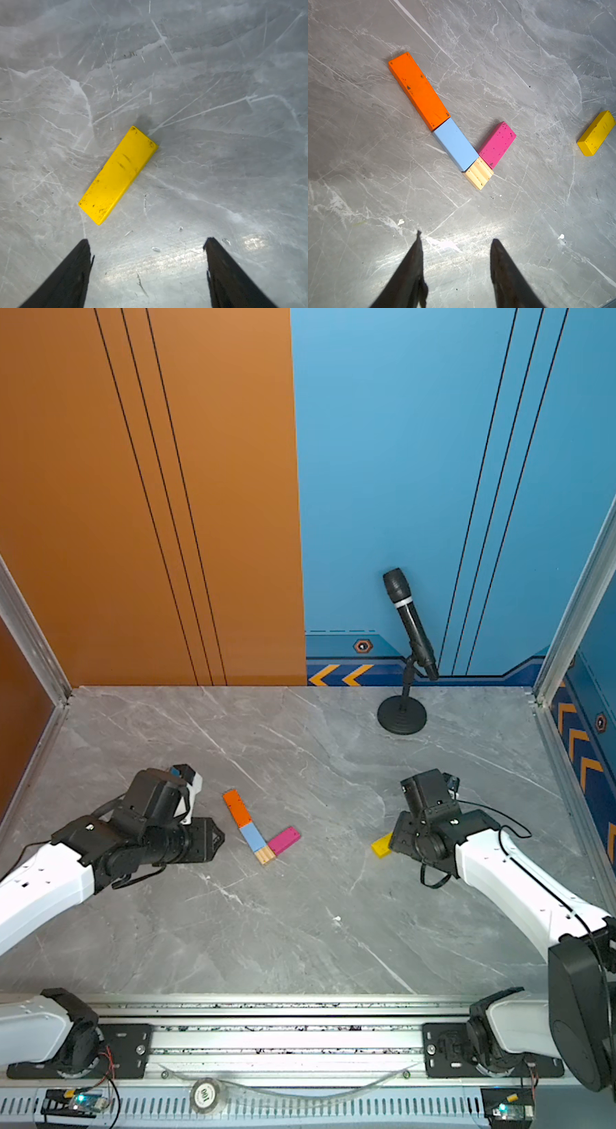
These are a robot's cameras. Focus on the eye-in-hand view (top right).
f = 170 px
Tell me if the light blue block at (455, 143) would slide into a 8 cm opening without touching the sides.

yes

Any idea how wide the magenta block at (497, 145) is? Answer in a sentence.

The magenta block at (497, 145) is roughly 3.2 cm across.

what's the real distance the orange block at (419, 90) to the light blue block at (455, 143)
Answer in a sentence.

Taking depth into account, the orange block at (419, 90) and the light blue block at (455, 143) are 7.5 cm apart.

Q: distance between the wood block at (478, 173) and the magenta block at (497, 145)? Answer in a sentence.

Going straight from the wood block at (478, 173) to the magenta block at (497, 145) covers 4.6 cm.

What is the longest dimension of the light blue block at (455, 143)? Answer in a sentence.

The object referred to as the light blue block at (455, 143) is roughly 6.1 cm long.

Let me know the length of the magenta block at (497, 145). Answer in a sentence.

Measured along its longest side, the magenta block at (497, 145) is about 5.9 cm.

